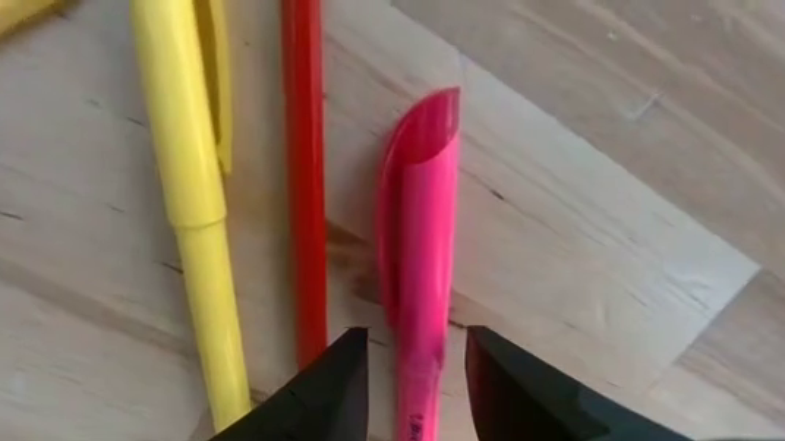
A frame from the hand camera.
Are you pointing at the red pencil closely enough that the miss is under 30 mm? Return a boolean.
false
In your own frame, how far and which ways do you need to move to touch the pink pen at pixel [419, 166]? Report lengths in mm.
2 mm to the left, 41 mm up, 1 mm forward
